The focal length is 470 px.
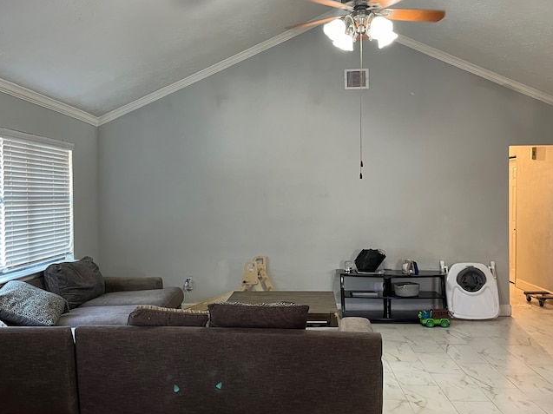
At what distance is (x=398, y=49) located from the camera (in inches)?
222

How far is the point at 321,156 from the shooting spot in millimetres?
5696

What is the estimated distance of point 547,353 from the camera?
4294 millimetres

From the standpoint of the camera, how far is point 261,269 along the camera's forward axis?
18.6 feet

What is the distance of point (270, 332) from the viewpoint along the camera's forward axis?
262 cm

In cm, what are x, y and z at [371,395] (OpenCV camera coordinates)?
(52, 102, 255)

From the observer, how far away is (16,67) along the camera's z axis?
3.68 metres

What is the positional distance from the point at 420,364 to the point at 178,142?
3684 millimetres

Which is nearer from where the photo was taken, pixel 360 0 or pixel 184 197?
pixel 360 0

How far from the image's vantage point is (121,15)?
361 centimetres

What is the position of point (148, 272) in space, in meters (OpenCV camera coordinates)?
(-1.58, 0.81, 5.82)

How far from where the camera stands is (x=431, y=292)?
556 centimetres

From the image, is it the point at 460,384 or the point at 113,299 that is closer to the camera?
the point at 460,384

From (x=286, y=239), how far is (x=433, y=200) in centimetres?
183

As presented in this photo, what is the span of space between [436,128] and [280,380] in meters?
4.05

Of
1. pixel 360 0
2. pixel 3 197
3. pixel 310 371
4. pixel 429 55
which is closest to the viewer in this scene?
pixel 310 371

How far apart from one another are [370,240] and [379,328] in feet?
3.49

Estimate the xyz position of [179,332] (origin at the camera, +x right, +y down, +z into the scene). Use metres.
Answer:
(-0.55, 0.71, 2.65)

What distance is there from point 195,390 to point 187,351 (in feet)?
0.74

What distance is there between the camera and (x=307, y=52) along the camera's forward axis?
5705 mm

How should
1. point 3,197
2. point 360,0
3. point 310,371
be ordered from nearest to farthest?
point 310,371 < point 360,0 < point 3,197

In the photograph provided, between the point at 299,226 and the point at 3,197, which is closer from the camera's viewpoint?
the point at 3,197

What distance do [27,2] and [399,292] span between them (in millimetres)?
4449
